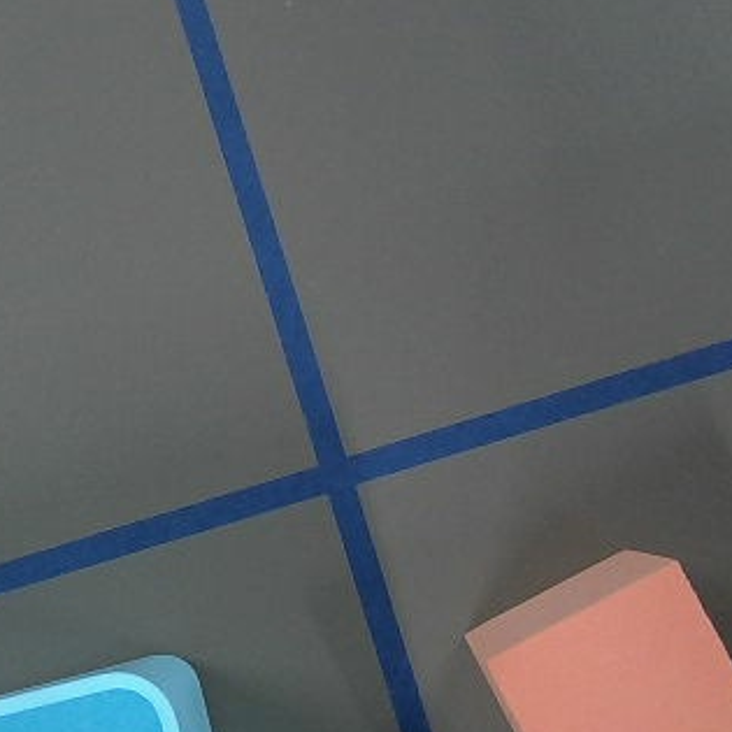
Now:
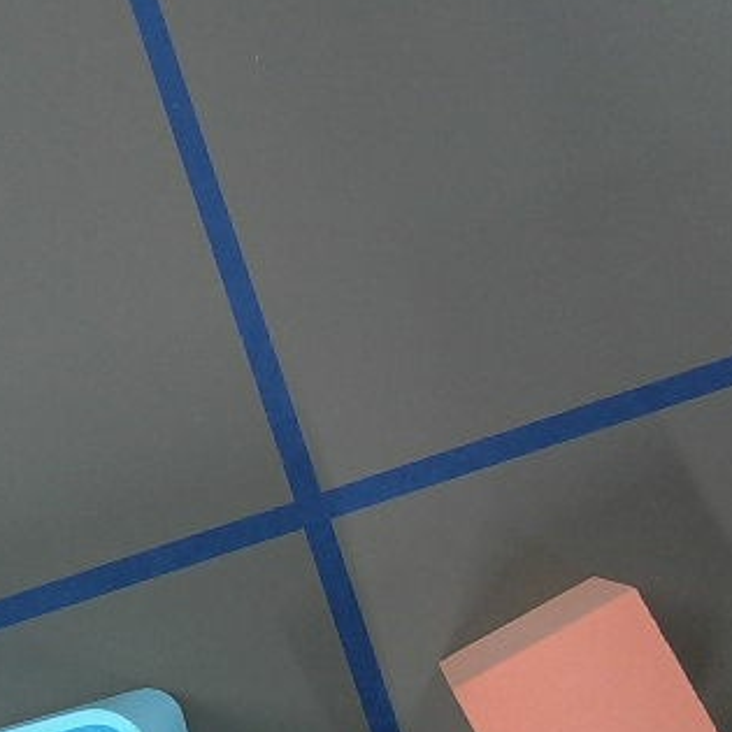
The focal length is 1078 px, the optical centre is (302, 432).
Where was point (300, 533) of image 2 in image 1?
[323, 498]
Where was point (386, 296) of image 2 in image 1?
[418, 255]
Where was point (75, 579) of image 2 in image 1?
[90, 541]
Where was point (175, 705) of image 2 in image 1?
[192, 672]
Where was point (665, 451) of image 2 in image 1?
[703, 422]
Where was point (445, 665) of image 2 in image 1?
[471, 637]
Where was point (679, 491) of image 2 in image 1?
[716, 463]
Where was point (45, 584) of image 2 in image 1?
[58, 546]
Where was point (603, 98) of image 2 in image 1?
[647, 54]
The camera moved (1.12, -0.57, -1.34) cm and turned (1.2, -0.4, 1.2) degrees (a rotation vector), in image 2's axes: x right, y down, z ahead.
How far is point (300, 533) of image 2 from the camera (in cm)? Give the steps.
Same point in image 1: (323, 498)
Lens distortion: small
Without the rotation = (323, 498) rotated by (-1.2, 0.4, -1.2) degrees = (332, 520)
Shift in x = 332 - 300 = 32 px
Pixels from centre = 332 - 302 = 30 px
Depth = (focal length × move right - pixels from centre × move ahead) / shift = (1078 × 1.12 - 30 × (-1.34)) / 32 = (1207.36 - (-40.2)) / 32 = 1247.56 / 32 = 39.0 cm
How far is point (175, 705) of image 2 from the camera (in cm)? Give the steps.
Same point in image 1: (192, 672)
Lens distortion: small
Without the rotation = (192, 672) rotated by (-1.2, 0.4, -1.2) degrees = (204, 698)
Shift in x = 204 - 175 = 29 px
Pixels from centre = 204 - 302 = -98 px
Depth = (focal length × move right - pixels from centre × move ahead) / shift = (1078 × 1.12 - (-98) × (-1.34)) / 29 = (1207.36 - 131.32) / 29 = 1076.04 / 29 = 37.1 cm
